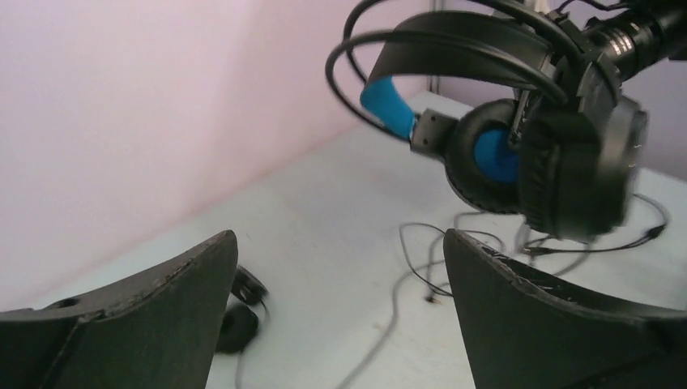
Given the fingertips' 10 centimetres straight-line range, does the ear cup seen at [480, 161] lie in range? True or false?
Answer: False.
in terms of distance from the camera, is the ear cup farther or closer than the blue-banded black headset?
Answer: Farther.
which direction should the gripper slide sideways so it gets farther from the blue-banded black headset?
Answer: Left.
